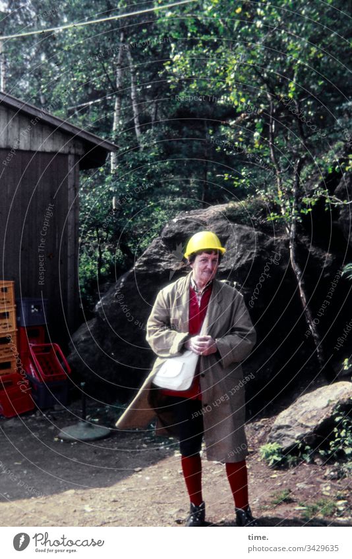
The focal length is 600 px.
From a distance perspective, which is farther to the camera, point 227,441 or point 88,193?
point 88,193

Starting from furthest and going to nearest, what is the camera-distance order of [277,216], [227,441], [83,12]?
1. [83,12]
2. [277,216]
3. [227,441]

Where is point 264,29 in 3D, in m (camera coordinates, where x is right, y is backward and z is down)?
(0.98, -6.75, -2.79)

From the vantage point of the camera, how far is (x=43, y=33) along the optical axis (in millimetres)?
16641

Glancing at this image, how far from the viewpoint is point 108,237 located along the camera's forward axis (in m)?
8.18

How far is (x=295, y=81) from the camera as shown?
20.2 ft

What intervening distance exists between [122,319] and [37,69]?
544 inches

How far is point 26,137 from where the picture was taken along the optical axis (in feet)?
24.5

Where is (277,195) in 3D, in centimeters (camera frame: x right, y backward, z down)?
(106, -631, -88)

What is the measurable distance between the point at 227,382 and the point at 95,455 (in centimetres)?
243

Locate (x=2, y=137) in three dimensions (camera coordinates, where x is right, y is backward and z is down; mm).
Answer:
(-2100, -7340, -1720)

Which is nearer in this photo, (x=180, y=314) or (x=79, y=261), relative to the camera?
(x=180, y=314)

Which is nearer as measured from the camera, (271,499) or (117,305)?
(271,499)

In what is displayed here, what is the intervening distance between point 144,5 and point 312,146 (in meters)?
9.16

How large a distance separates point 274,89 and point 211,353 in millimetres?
3885

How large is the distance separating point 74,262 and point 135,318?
1.74 metres

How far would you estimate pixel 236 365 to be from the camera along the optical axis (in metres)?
3.74

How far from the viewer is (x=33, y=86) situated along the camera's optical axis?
706 inches

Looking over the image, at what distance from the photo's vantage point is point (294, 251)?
6102mm

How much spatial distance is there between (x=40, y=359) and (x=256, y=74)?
159 inches

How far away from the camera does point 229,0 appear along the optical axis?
7.10 meters

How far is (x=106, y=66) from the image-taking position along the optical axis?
1406cm

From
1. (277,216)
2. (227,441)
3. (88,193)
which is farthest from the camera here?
(88,193)
